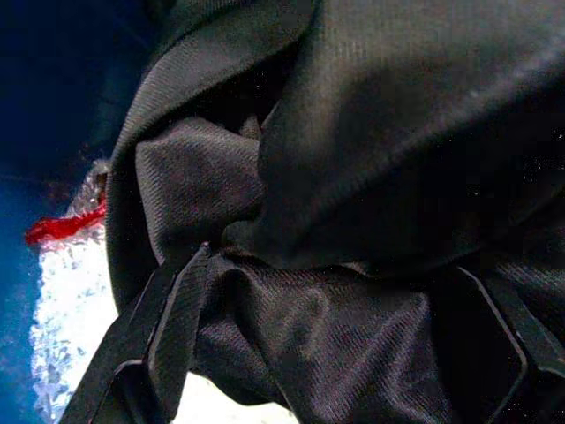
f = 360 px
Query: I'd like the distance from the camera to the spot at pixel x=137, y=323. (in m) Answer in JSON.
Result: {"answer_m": 0.072}
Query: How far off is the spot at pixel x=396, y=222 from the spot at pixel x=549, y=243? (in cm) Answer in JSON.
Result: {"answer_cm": 3.7}
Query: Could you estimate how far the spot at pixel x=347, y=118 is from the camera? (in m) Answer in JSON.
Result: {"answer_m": 0.068}
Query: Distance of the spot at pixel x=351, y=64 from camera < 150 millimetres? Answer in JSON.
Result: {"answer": true}
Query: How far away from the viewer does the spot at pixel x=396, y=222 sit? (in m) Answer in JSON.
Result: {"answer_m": 0.086}
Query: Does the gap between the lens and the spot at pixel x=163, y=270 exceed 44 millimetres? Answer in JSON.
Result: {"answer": true}
